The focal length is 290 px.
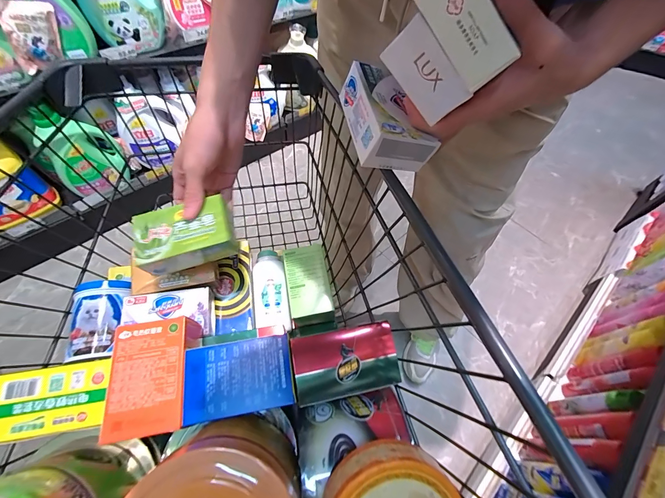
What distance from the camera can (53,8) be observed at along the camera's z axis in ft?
2.351

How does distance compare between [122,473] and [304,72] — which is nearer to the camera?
[122,473]

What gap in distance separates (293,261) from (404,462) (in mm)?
266

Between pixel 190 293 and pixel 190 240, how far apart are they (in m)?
0.084

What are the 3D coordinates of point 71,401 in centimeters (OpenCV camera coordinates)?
(-24.2, 14.1, 26.8)

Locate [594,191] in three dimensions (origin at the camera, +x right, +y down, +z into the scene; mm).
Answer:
(1306, -285, 1441)

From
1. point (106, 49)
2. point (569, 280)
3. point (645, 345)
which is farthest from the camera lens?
point (569, 280)

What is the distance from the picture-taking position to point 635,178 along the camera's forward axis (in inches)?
57.65

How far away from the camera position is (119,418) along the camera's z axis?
25.5 centimetres

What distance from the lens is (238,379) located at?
27.4 centimetres

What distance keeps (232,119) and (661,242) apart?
1.364 metres

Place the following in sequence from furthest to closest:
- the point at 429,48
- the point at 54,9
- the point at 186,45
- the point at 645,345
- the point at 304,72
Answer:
the point at 186,45 > the point at 54,9 > the point at 645,345 > the point at 304,72 > the point at 429,48

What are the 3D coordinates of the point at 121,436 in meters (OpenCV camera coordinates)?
(-0.184, 0.164, 0.251)

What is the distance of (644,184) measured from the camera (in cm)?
144.1

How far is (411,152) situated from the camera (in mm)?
247

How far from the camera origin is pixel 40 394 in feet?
0.870

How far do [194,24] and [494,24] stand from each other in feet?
3.636

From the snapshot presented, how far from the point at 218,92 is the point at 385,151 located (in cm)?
19.5

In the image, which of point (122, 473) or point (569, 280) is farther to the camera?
point (569, 280)

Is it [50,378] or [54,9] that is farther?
[54,9]

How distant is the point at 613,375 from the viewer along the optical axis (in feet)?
2.209

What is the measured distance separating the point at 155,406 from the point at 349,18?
20.85 inches

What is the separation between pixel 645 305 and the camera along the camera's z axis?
0.758 m
